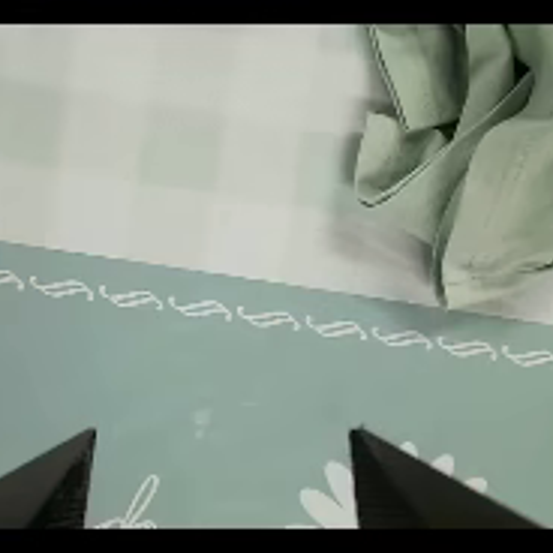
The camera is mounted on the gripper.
The camera is separated from the spot at (70, 287) by 34.5 cm.
Ranking the spot at (512, 76) and the spot at (455, 344) by depth, the farther comes out as the spot at (455, 344).
A straight line from the spot at (271, 232) to the spot at (70, 287) would be 10.7 cm long.
Seen from the camera, the spot at (271, 232) lies at a depth of 35.8 cm.
From the lens, the spot at (130, 76) is about 34.9 cm away.
